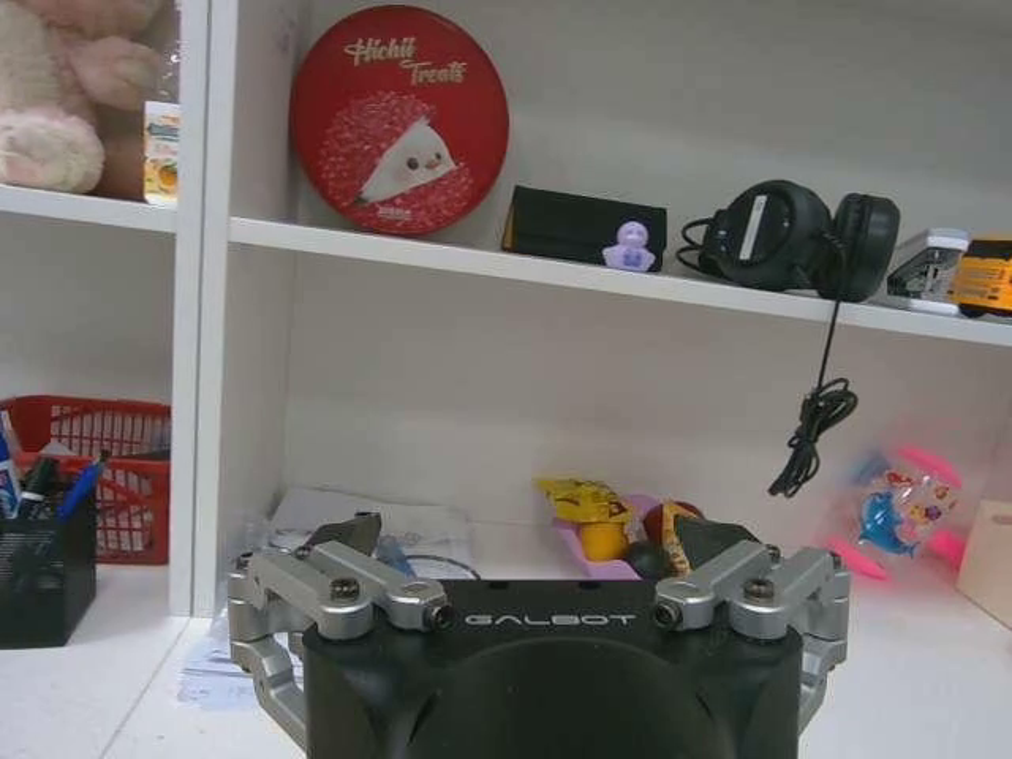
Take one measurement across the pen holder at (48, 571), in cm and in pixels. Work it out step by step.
True size ≈ 11.5 cm
Edges: (48, 498), (48, 645)
Size in pixels = 645 − 498 = 147 px
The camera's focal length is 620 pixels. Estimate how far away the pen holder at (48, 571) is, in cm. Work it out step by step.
Depth = focal length × true size / size in pixels = 620 × 11.5 / 147 = 48.5 cm
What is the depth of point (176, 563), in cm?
53.0
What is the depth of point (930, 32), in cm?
71.9
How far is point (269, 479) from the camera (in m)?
0.708
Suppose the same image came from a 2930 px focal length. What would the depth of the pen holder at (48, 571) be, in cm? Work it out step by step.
Depth = focal length × true size / size in pixels = 2930 × 11.5 / 147 = 229.2 cm
